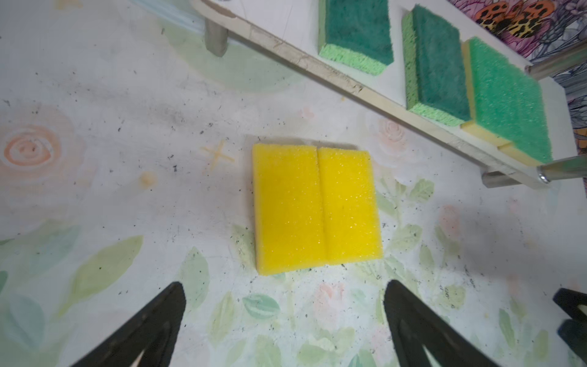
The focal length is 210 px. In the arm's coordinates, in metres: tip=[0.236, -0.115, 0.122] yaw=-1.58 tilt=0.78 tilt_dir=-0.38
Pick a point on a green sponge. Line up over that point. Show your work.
Green sponge: pixel (353, 33)
Where the gripper would land: (243, 263)
Error right in the image ≈ 0.072 m
Error up in the image ≈ 0.183 m
Image right, in the arm's axes = (cos(yaw), sin(yaw)) = (cos(-1.58), sin(-1.58)) = (-0.009, -1.000)
Image up, in the arm's axes = (-sin(yaw), cos(yaw)) = (1.000, -0.009)
Move = error right × image right + error up × image up = 0.072 × (-0.009, -1.000) + 0.183 × (1.000, -0.009) = (0.182, -0.074) m
Goal = tip + move = (0.236, -0.115) + (0.182, -0.074) = (0.418, -0.189) m
Distance to move = √(0.182² + (-0.074)²) = 0.196 m
Lined up before the move (within 0.02 m)? 0.196 ≥ 0.02, so no
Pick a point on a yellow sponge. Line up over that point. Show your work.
Yellow sponge: pixel (351, 214)
Where the gripper would land: (243, 263)
Error right in the image ≈ 0.110 m
Error up in the image ≈ 0.043 m
Image right, in the arm's axes = (cos(yaw), sin(yaw)) = (cos(-1.58), sin(-1.58)) = (-0.009, -1.000)
Image up, in the arm's axes = (-sin(yaw), cos(yaw)) = (1.000, -0.009)
Move = error right × image right + error up × image up = 0.110 × (-0.009, -1.000) + 0.043 × (1.000, -0.009) = (0.042, -0.110) m
Goal = tip + move = (0.236, -0.115) + (0.042, -0.110) = (0.278, -0.225) m
Distance to move = √(0.042² + (-0.110)²) = 0.118 m
Lined up before the move (within 0.02 m)? 0.118 ≥ 0.02, so no
